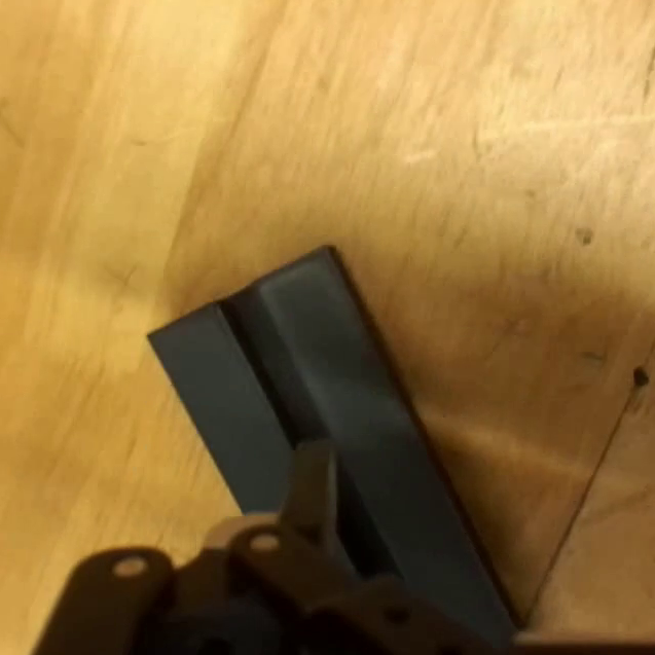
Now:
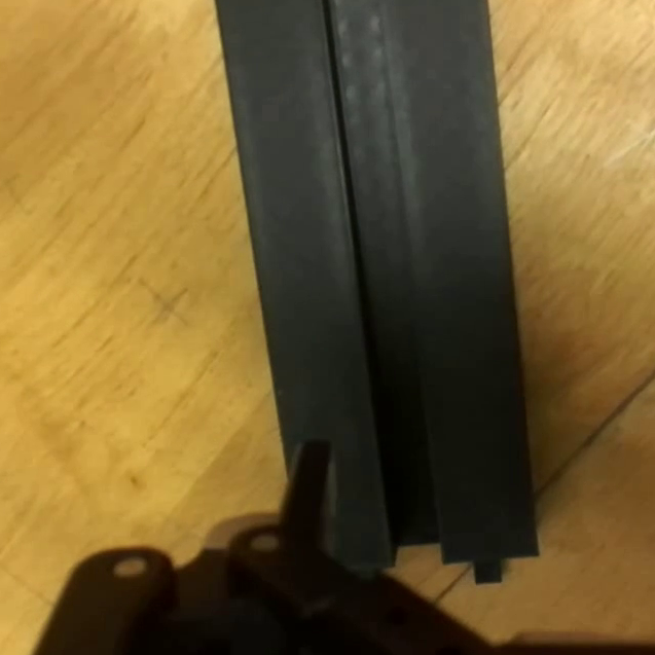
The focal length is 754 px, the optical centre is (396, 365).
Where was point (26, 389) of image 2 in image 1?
hidden
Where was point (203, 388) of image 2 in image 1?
hidden
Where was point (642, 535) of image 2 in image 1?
[621, 624]
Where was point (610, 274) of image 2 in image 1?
[519, 438]
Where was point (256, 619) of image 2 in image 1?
on the gripper
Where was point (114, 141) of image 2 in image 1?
[122, 458]
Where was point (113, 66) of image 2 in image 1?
[104, 407]
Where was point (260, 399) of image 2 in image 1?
hidden
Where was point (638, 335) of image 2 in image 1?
[558, 477]
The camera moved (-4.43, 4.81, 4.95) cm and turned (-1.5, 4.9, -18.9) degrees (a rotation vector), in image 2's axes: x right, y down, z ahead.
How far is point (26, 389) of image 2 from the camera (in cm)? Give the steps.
Match in image 1: hidden, so can't triangulate
Estimated depth ≈ 21.0 cm
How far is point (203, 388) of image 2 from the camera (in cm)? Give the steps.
Match in image 1: hidden, so can't triangulate
Estimated depth ≈ 20.6 cm
